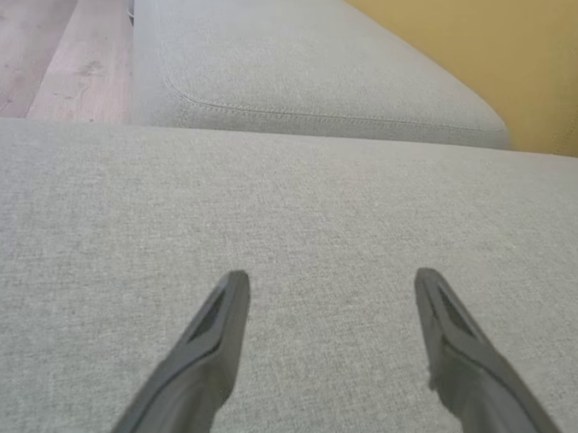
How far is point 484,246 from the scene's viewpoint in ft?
0.844

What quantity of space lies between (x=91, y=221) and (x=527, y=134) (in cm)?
70.4

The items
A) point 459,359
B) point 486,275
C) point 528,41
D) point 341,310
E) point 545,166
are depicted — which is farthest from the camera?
point 528,41

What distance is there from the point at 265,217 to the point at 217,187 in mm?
41

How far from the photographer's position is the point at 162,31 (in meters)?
0.681

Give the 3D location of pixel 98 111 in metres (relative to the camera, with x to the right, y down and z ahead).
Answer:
(-0.493, -0.272, 1.158)

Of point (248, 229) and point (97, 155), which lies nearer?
point (248, 229)

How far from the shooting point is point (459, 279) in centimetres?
22.5

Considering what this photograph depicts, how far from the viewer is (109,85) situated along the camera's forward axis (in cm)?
129.6

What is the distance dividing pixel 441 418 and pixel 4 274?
7.52 inches

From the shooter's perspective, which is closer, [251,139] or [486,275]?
[486,275]

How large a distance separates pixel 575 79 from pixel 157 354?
71.9 cm

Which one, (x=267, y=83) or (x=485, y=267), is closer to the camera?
(x=485, y=267)

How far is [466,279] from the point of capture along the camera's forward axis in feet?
0.742

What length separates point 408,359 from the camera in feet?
0.579

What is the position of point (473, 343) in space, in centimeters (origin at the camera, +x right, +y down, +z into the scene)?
(3.5, 2.4, 7.5)

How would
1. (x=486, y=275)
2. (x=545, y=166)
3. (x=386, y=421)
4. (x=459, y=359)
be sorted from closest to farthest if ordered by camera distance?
(x=459, y=359), (x=386, y=421), (x=486, y=275), (x=545, y=166)

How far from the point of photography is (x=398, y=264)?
22.8cm

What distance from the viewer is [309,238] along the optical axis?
0.234 m

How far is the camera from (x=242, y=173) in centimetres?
28.8

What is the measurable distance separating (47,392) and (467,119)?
62.7 centimetres

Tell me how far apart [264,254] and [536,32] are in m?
0.707

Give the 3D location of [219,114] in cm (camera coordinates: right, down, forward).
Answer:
(-7.9, -11.6, 50.2)
